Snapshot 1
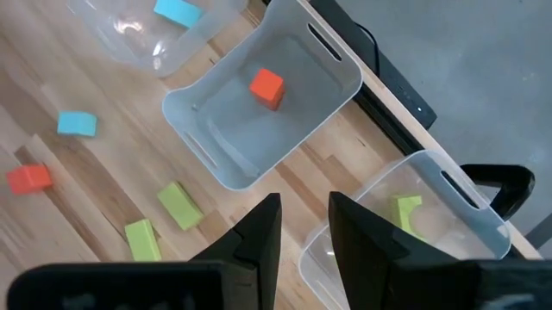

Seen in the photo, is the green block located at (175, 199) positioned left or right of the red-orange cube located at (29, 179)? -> right
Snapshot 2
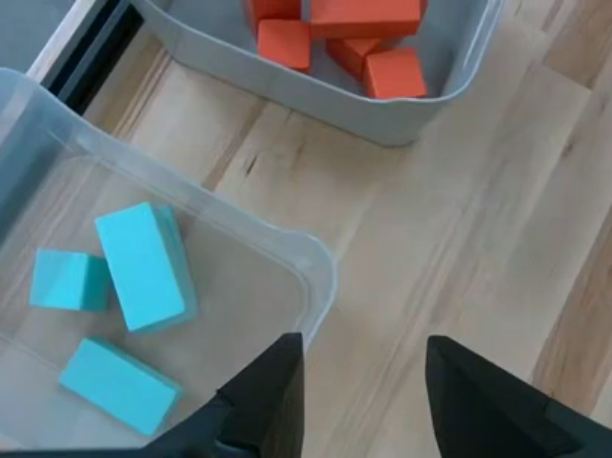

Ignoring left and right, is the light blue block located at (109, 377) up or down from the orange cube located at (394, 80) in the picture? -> down
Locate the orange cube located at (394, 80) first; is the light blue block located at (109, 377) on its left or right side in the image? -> left
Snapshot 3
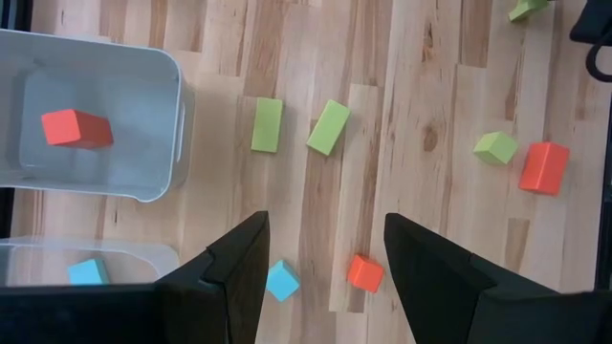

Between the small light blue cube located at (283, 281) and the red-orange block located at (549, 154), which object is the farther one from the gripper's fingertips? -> red-orange block
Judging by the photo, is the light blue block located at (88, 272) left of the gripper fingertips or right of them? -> left
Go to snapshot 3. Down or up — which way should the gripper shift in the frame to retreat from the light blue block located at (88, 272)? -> up
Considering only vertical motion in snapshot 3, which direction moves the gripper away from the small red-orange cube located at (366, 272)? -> up
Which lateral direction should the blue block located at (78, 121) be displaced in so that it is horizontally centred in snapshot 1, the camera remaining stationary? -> right
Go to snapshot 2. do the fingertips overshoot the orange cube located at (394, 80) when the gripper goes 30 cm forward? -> yes
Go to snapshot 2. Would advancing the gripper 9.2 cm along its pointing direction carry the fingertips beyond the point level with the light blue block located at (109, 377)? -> no
